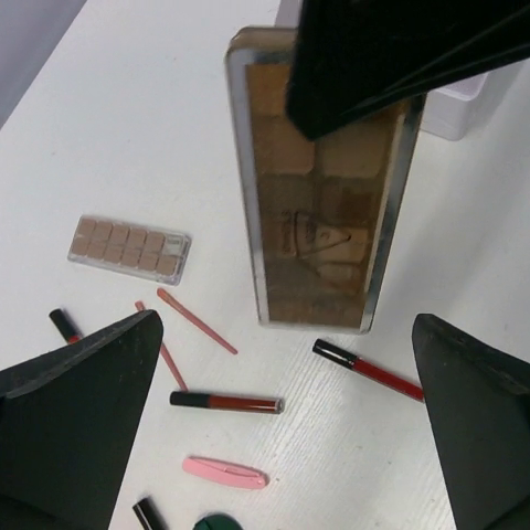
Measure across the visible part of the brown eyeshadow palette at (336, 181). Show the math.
Real size ≈ 5.0 cm
Opposite edges: (241, 173), (404, 187)
Size in the image = sqrt((404 - 241)^2 + (187 - 173)^2) = 164 px
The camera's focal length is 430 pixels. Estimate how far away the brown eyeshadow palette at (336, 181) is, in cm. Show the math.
Depth = focal length * real size / size in the image = 430 * 5.0 / 164 = 13.1 cm
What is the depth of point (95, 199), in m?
0.467
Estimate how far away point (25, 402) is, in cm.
7.8
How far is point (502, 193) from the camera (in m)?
0.377
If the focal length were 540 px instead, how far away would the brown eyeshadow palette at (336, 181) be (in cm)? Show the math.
Depth = focal length * real size / size in the image = 540 * 5.0 / 164 = 16.5 cm
